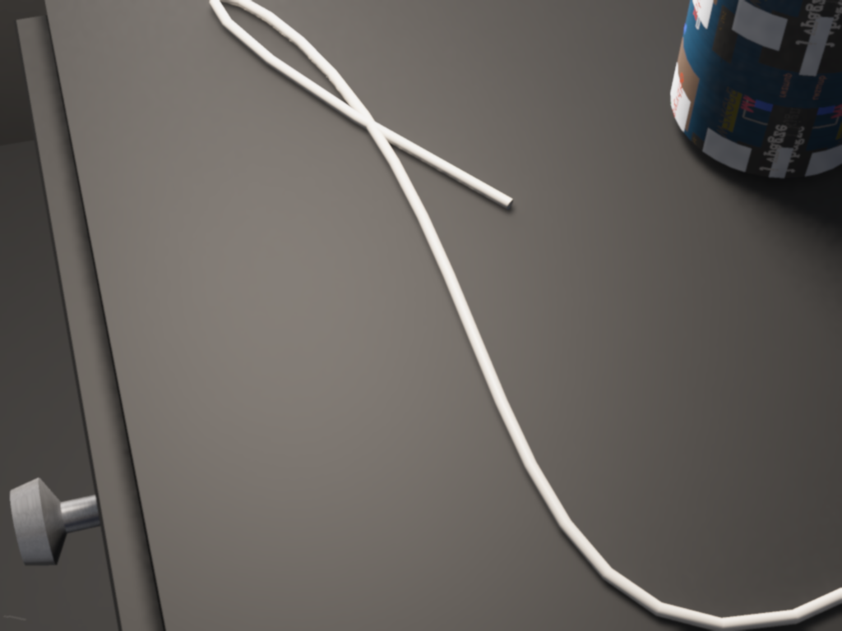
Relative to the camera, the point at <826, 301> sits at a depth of 43.6 cm.
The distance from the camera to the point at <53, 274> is 117.6 cm.
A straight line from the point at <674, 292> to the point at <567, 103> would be 8.0 cm long.
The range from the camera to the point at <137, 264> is 43.8 cm.
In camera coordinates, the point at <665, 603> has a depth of 37.6 cm.
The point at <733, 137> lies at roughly 45.0 cm from the camera.
